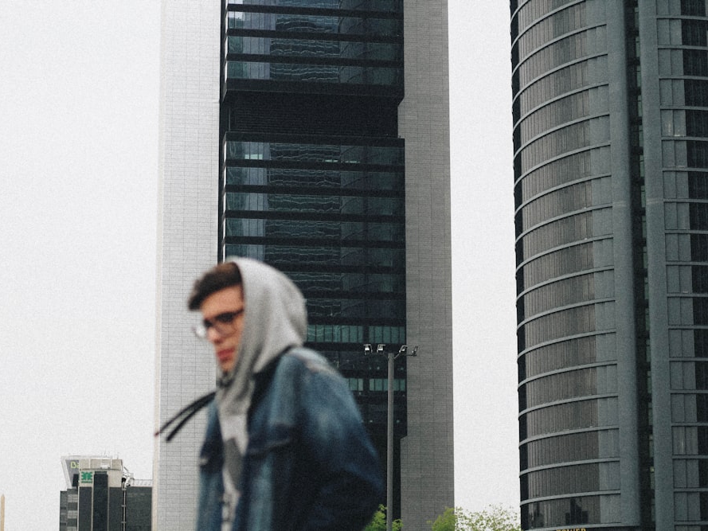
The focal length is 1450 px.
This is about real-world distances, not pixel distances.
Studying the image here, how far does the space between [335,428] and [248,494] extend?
43 centimetres

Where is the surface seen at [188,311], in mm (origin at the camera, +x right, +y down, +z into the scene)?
(-629, 175, 5501)

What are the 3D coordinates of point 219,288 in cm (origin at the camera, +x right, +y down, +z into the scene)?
(-49, 8, 533)

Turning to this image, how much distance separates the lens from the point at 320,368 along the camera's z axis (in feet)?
16.6

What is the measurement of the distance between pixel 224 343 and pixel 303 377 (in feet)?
1.25

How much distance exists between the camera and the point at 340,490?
16.4 feet

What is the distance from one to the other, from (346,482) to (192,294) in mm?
949

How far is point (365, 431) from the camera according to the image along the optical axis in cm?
510

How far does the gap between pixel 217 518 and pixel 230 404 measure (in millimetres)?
418

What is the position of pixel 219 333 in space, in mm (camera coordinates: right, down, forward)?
(-493, 248, 5305)

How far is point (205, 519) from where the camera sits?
5.30 metres

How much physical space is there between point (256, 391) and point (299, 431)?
0.25 metres

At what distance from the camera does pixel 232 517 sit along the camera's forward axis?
5180 mm

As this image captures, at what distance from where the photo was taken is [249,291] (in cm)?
516

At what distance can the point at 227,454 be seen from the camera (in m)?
5.29

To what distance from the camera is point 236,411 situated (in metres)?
5.27

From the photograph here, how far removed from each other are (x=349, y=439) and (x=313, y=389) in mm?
218

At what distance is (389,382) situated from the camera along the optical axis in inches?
2459
